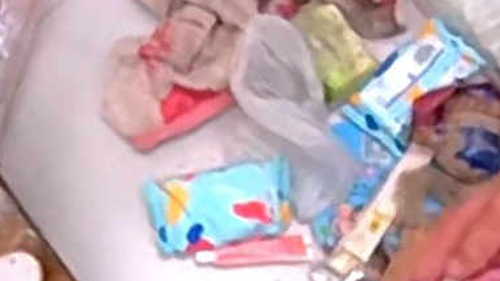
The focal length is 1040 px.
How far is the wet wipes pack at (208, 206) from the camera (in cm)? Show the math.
Edges: (148, 218), (291, 190)
Actual size ≈ 17.8 cm
Size in the image = √((291 - 148)² + (218 - 190)²) = 146 px
Depth = focal length × actual size / size in the image = 1040 × 17.8 / 146 = 126.8 cm
